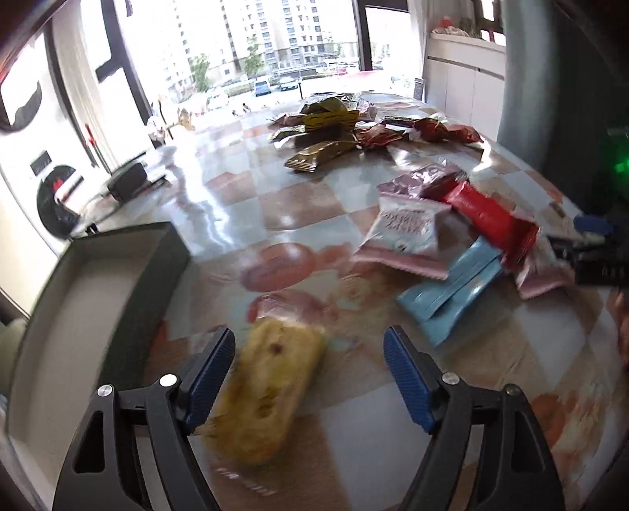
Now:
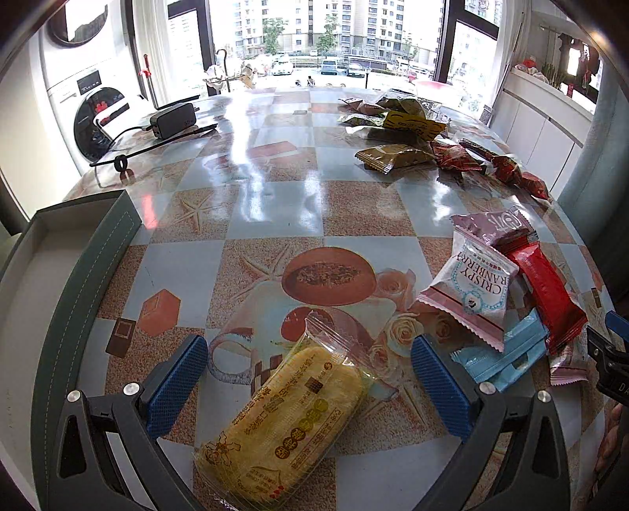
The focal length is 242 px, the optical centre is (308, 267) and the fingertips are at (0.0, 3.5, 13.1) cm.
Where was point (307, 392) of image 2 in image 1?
[271, 355]
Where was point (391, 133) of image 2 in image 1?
[315, 135]
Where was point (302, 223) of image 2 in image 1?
[250, 234]
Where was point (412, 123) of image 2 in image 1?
[330, 119]
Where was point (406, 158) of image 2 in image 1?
[329, 152]
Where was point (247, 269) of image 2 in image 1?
[213, 282]
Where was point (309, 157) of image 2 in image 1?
[248, 178]
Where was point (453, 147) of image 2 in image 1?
[373, 127]
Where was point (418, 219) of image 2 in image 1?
[348, 199]
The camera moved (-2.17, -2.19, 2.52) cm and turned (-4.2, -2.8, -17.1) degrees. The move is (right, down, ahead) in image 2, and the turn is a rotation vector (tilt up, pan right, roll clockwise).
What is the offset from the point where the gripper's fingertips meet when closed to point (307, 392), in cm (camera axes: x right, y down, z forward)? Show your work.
Match in image 1: (271, 355)
Lens distortion: too large to triangulate
Estimated depth: about 8.7 cm
Right of the camera: about -0.1 cm
Down from the camera: about 4.9 cm
From the fingertips = (right, down, depth) - fingertips = (-0.1, 4.9, 8.7) - (0.0, 3.5, 13.1) = (-0.1, 1.4, -4.4) cm
Between the fingers? maybe
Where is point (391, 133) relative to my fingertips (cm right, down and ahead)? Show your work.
Match in image 1: (315, 135)
Lens distortion: too large to triangulate
Estimated depth: about 23.5 cm
Right of the camera: about 9.5 cm
Down from the camera: about -15.4 cm
From the fingertips = (right, down, depth) - fingertips = (9.5, -15.4, 23.5) - (0.0, 3.5, 13.1) = (9.5, -18.9, 10.4) cm
Between the fingers? no
